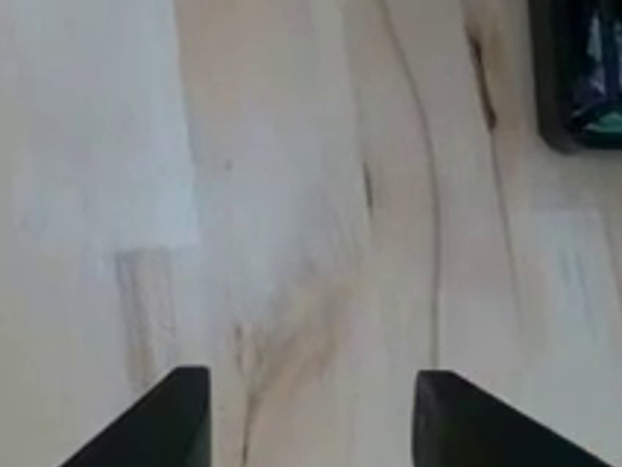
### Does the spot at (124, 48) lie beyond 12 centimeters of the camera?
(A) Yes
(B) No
(A) Yes

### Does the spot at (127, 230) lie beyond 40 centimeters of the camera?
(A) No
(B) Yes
(A) No

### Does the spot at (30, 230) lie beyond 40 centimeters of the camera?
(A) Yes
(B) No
(B) No

